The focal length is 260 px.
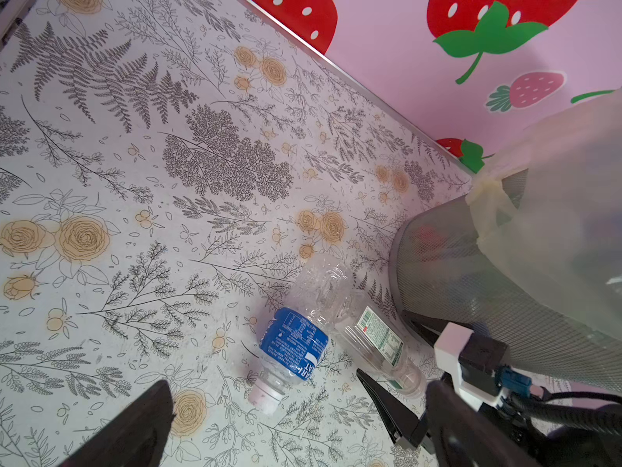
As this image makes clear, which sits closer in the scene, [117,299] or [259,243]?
[117,299]

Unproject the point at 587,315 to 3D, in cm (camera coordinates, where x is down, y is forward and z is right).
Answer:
(5.3, 18.5, 19.1)

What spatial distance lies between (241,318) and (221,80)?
0.275 meters

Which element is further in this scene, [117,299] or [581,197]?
[117,299]

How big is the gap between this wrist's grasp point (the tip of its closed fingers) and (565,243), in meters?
0.218

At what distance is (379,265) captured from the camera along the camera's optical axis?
1.330 feet

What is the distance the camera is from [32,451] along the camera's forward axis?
190 mm

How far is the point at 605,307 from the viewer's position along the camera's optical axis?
177 millimetres

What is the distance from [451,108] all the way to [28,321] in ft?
2.091

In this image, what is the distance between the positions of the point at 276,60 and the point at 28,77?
10.68 inches

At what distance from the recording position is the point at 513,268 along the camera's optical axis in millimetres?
221

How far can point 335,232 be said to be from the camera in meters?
0.376

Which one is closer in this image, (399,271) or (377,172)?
(399,271)

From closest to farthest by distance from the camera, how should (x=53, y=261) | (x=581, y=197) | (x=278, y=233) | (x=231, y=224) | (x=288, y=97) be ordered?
(x=581, y=197) → (x=53, y=261) → (x=231, y=224) → (x=278, y=233) → (x=288, y=97)

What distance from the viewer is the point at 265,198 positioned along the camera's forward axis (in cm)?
33.2

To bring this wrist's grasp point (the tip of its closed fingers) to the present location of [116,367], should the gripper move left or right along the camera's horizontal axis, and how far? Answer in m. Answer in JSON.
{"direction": "left", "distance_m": 0.173}

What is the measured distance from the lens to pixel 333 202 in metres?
0.385

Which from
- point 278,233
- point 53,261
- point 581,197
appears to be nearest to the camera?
point 581,197

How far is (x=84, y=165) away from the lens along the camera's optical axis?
24.6 centimetres

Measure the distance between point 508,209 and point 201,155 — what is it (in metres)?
0.313

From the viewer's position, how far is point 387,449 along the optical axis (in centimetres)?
35.0

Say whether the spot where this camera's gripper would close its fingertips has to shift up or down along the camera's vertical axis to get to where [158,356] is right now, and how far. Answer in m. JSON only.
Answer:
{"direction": "down", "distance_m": 0.056}

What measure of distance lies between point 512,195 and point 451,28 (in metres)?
0.289

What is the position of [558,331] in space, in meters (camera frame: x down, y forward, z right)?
(0.082, 0.237, 0.220)

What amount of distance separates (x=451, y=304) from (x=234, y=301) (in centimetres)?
26.2

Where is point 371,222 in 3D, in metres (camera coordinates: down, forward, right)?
(-0.014, 0.414, 0.093)

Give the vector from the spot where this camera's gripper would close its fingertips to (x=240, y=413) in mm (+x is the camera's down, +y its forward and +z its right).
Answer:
(125, 177, -71)
